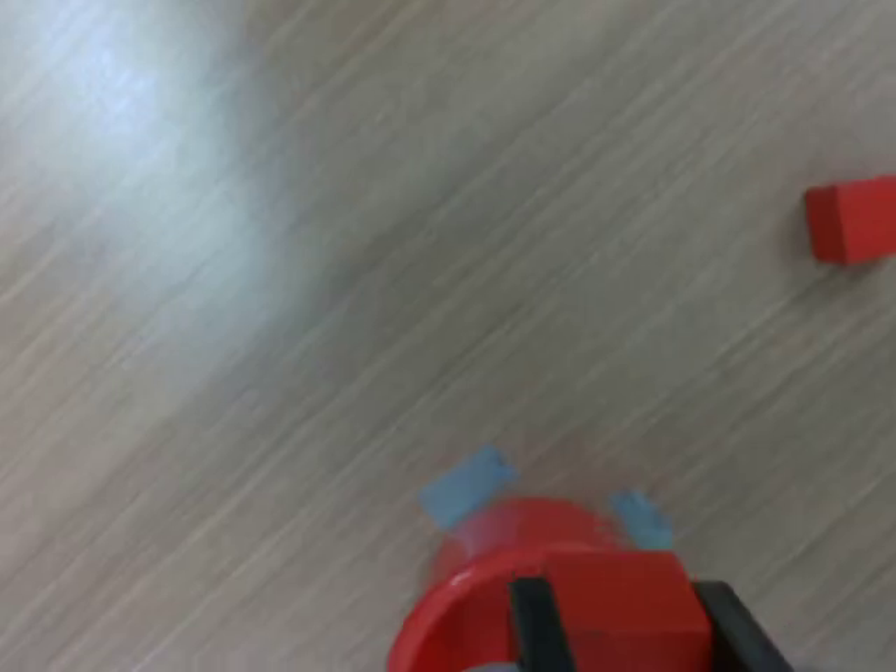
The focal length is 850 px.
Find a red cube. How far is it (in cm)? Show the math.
Location: (850, 216)
Edge pixels: (848, 182), (861, 261)
Size in the image = sqrt((861 - 848)^2 + (261 - 182)^2) = 80 px
True size: about 2.5 cm
Distance from the camera = focal length * true size / size in the image = 850 * 2.5 / 80 = 26.6 cm
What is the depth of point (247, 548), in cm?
31.1
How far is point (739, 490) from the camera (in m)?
0.305
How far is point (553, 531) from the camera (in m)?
0.251
